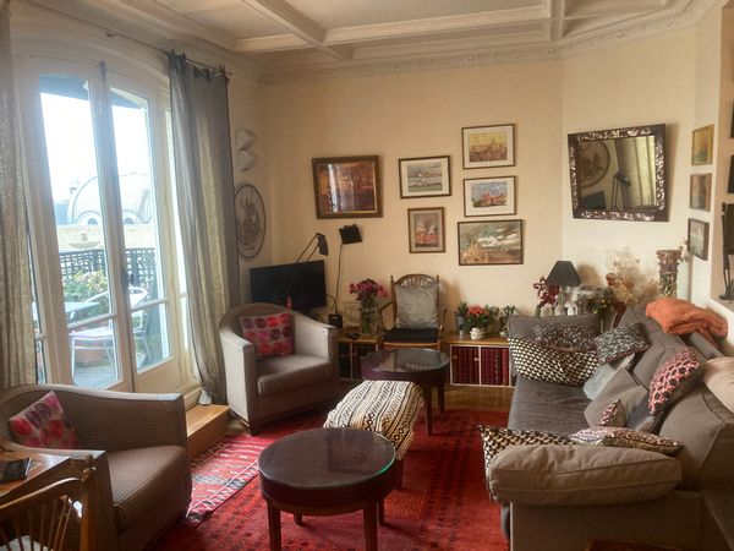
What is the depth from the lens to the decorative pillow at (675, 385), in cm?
291.3
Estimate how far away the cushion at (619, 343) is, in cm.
371.2
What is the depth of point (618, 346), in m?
3.657
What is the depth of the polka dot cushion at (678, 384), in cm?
291.3
